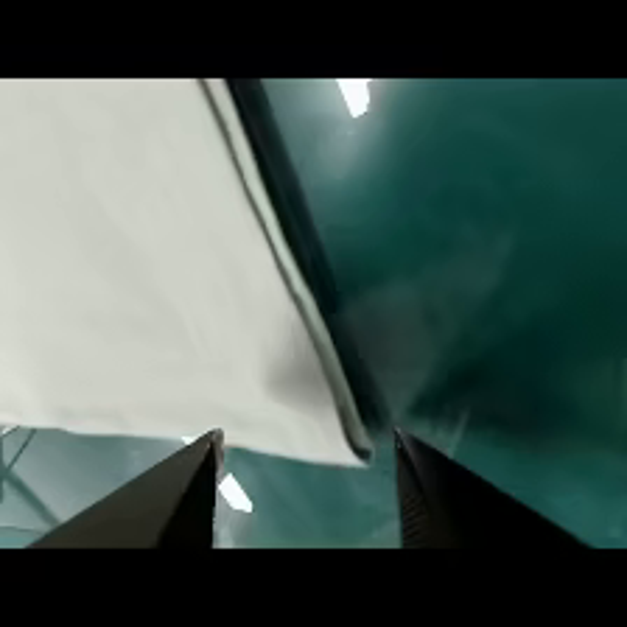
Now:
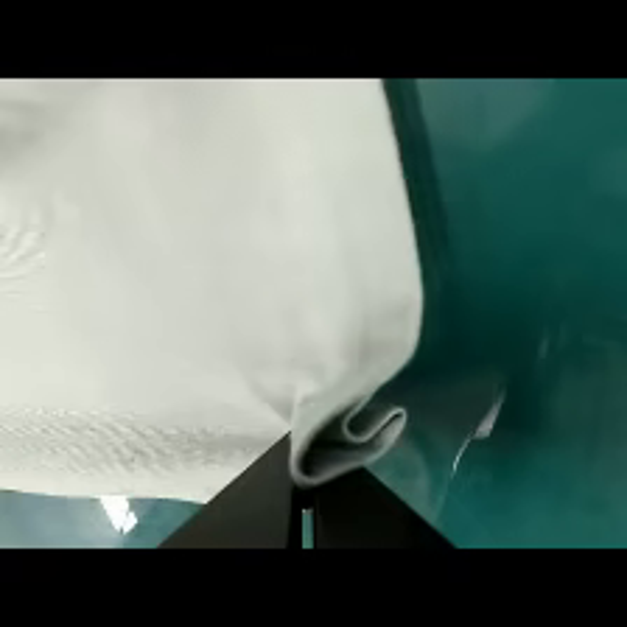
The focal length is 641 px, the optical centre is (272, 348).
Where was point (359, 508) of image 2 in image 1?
on the gripper
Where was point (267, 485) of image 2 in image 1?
on the gripper
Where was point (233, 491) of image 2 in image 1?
on the gripper
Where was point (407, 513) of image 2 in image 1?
on the gripper
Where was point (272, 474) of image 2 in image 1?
on the gripper
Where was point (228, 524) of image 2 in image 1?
on the gripper
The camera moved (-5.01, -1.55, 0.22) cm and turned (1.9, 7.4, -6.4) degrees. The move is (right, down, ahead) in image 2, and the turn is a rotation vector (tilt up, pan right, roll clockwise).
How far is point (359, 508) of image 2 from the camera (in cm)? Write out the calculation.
In image 1: it moves with the camera, so can't triangulate
Depth by eye ≈ 11.8 cm
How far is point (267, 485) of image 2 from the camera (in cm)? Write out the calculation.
In image 1: it moves with the camera, so can't triangulate
Depth by eye ≈ 12.9 cm
